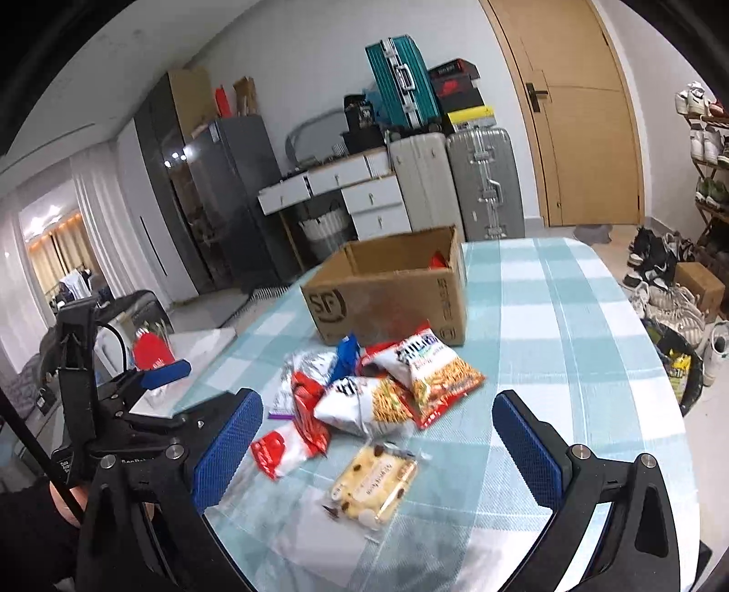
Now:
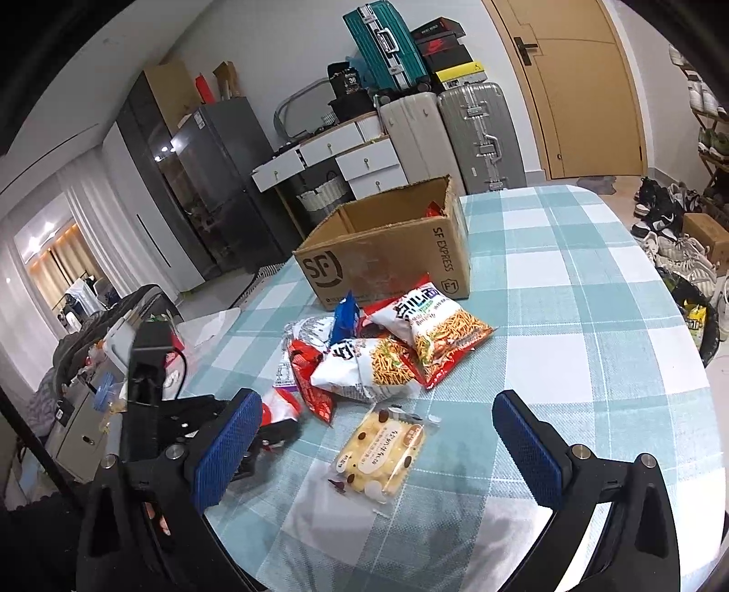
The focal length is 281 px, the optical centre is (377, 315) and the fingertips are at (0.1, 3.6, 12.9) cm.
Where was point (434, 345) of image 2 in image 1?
[431, 389]
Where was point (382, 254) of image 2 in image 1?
[386, 298]
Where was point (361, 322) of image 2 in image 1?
[361, 361]
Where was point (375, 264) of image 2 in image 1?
[379, 307]
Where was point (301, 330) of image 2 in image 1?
[302, 362]
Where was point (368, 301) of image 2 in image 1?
[369, 341]
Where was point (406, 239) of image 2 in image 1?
[411, 286]
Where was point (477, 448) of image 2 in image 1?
[464, 485]
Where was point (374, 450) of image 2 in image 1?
[369, 481]
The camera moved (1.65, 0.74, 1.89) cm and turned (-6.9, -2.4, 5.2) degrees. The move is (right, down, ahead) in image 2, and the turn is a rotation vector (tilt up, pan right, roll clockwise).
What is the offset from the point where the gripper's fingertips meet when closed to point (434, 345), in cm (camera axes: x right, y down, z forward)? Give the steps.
Same point in image 1: (431, 389)
Lens distortion: small
Without the rotation = (431, 389) rotated by (6.9, 2.4, -5.2) degrees = (447, 349)
Shift in x = 447 - 434 = 13 px
Pixels from centre = 447 - 377 = 70 px
Depth = (focal length * move right - pixels from centre * move ahead) / shift = (281 * 1.65 - 70 * 1.89) / 13 = (463.65 - 132.3) / 13 = 331.35 / 13 = 25.5 cm
Right of the camera = (x - centre x) * depth / focal length = (434 - 377) * 25.5 / 281 = 5.2 cm
Down from the camera = (y - centre y) * depth / focal length = (345 - 315) * 25.5 / 281 = 2.7 cm
Offset = (right, down, depth) - fingertips = (5.2, 2.7, 25.5) - (0.1, 3.6, 12.9) = (5.1, -0.9, 12.6) cm
Between the fingers? no
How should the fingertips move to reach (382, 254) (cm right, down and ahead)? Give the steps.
Same point in image 1: (386, 298)
Lens distortion: small
Without the rotation = (386, 298) rotated by (6.9, 2.4, -5.2) degrees = (395, 262)
Shift in x = 395 - 382 = 13 px
Pixels from centre = 395 - 377 = 18 px
Depth = (focal length * move right - pixels from centre * move ahead) / shift = (281 * 1.65 - 18 * 1.89) / 13 = (463.65 - 34.02) / 13 = 429.63 / 13 = 33.0 cm
Right of the camera = (x - centre x) * depth / focal length = (382 - 377) * 33.0 / 281 = 0.6 cm
Down from the camera = (y - centre y) * depth / focal length = (254 - 315) * 33.0 / 281 = -7.2 cm
Offset = (right, down, depth) - fingertips = (0.6, -7.2, 33.0) - (0.1, 3.6, 12.9) = (0.5, -10.8, 20.1) cm
Between the fingers? no
